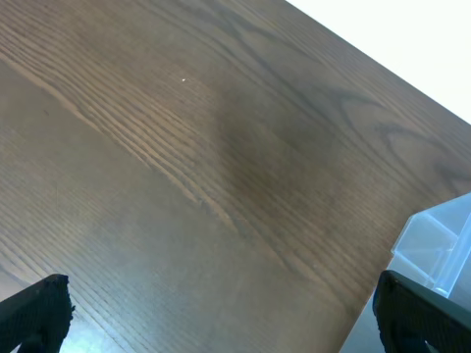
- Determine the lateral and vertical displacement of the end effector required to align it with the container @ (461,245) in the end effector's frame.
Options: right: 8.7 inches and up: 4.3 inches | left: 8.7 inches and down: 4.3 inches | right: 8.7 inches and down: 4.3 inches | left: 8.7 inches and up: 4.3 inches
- right: 8.7 inches and down: 4.3 inches
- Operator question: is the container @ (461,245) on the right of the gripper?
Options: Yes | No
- Yes
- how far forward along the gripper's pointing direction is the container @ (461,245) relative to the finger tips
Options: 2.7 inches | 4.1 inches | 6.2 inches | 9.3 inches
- 6.2 inches
